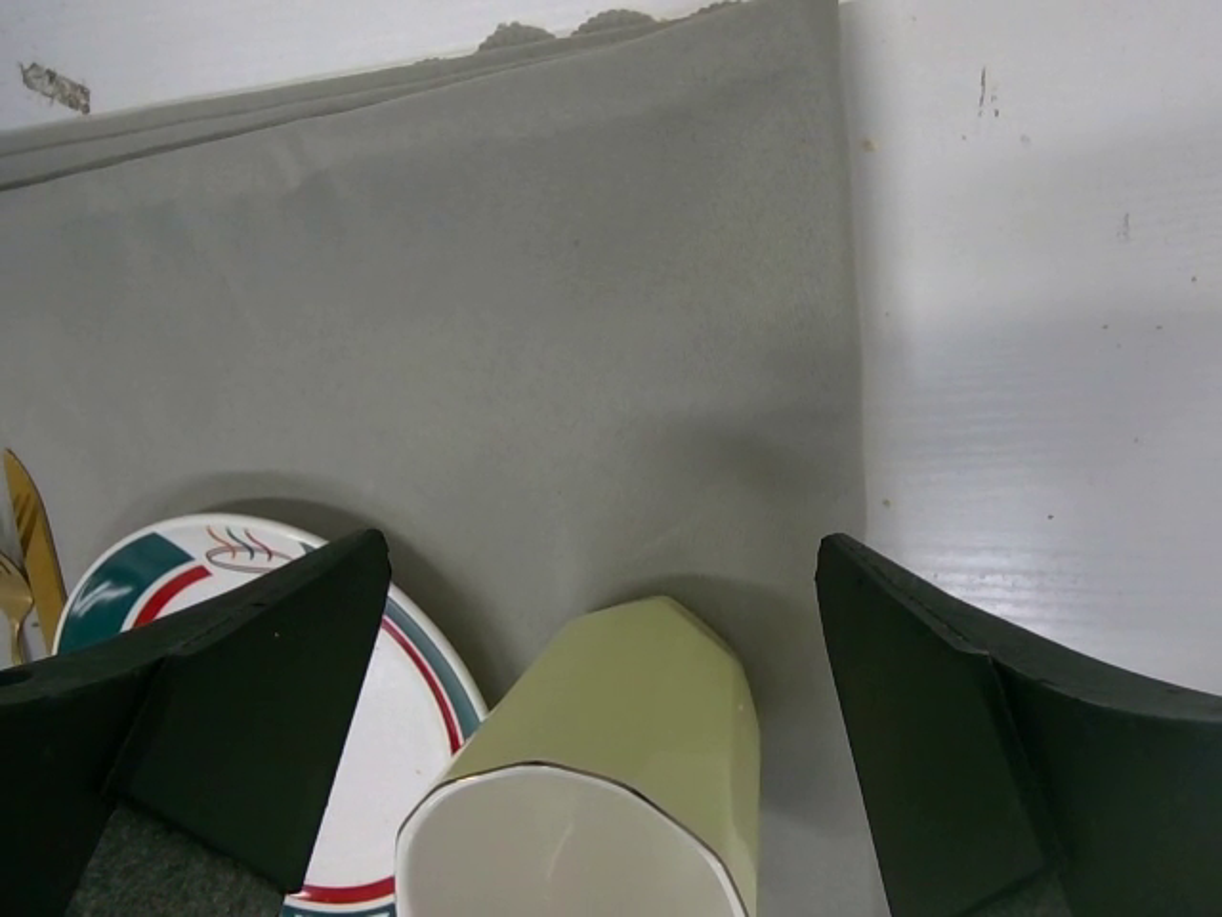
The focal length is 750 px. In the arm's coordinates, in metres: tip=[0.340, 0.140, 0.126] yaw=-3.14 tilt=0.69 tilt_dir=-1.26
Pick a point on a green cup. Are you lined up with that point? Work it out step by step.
Green cup: pixel (600, 797)
Going straight down, the gripper lands at: (688, 448)
Gap right in the image ~ 0.001 m
Gap up in the image ~ -0.052 m
Image right, in the arm's axes = (cos(yaw), sin(yaw)) = (cos(-3.14), sin(-3.14)) = (-1.000, -0.002)
Image up, in the arm's axes = (-sin(yaw), cos(yaw)) = (0.002, -1.000)
Move = gap right * image right + gap up * image up = 0.001 * (-1.000, -0.002) + (-0.052) * (0.002, -1.000) = (-0.001, 0.052) m
New position = tip + move = (0.340, 0.140) + (-0.001, 0.052) = (0.339, 0.192) m
Distance to move = sqrt((-0.001)**2 + 0.052**2) = 0.052 m
Lined up (within 0.02 m)? 0.052 >= 0.02, so no
